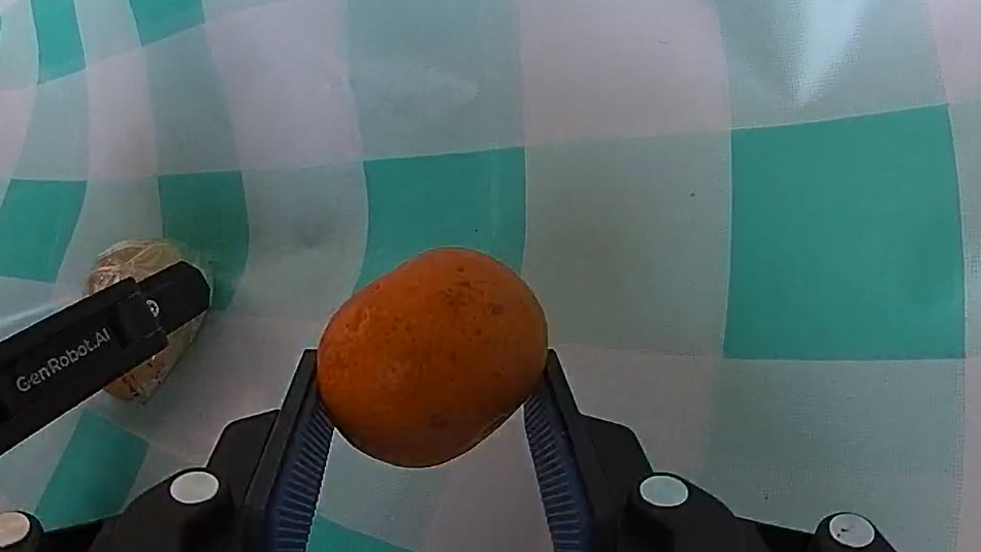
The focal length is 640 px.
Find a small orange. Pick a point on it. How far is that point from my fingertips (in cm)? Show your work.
Where the fingertips would meet: pixel (435, 389), depth ~ 12.9 cm
Small orange: pixel (433, 355), depth ~ 9.8 cm
Ahead = object depth - fingertip depth = 9.8 - 12.9 = -3.1 cm
Right of the fingertips ~ 0.0 cm
Down from the fingertips ~ -1.4 cm
Straight-line distance = sqrt(ahead**2 + right**2 + down**2) = sqrt((-3.1)**2 + 0.0**2 + (-1.4)**2) = 3.4 cm
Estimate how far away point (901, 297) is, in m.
0.11
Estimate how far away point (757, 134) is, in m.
0.14
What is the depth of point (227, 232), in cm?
24.1
